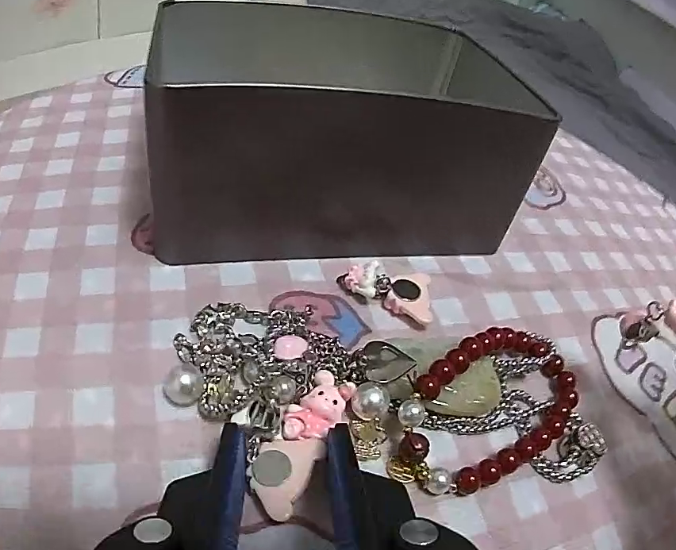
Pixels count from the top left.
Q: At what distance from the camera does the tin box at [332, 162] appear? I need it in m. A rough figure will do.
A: 0.15 m
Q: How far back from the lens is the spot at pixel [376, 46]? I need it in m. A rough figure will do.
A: 0.21 m
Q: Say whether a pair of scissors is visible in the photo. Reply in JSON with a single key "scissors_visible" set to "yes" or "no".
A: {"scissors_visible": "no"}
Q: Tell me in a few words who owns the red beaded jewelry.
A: Can't tell from the photo.
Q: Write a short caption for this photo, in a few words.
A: Gripper reaching into a jewelry pile
